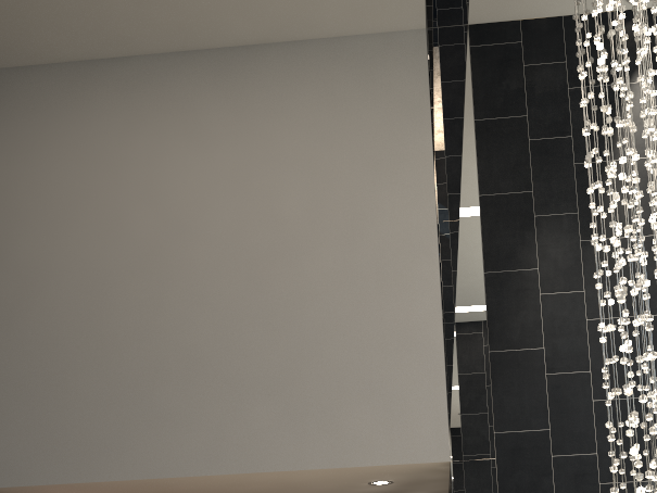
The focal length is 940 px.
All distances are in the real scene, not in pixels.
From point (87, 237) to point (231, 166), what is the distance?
3.74 ft

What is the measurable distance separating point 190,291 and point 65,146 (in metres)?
1.47

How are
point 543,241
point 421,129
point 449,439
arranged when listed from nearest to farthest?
1. point 449,439
2. point 543,241
3. point 421,129

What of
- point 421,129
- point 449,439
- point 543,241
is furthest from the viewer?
point 421,129

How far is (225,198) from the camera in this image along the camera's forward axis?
23.0 ft

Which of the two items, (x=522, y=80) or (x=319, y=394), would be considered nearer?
(x=319, y=394)

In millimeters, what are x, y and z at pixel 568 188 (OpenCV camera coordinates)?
(1646, -382, 6736)

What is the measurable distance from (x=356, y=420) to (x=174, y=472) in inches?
50.8

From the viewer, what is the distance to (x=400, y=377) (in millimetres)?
6331

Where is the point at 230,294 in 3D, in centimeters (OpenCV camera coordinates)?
(-68, 33, 671)

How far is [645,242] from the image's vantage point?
6513 millimetres

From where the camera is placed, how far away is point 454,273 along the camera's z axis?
6587mm

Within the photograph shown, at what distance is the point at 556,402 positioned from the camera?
6.13m

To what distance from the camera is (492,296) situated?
6.48 meters

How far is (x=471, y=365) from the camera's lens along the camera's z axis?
631 cm

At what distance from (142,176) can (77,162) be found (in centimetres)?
50

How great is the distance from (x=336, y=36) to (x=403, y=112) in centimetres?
77

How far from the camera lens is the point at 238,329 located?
21.7 ft

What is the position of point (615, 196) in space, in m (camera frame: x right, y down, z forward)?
(1.59, -0.27, 5.41)

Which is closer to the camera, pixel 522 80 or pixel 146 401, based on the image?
pixel 146 401

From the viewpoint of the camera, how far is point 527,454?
6.01 meters

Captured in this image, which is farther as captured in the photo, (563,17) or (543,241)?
(563,17)

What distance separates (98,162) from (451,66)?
102 inches
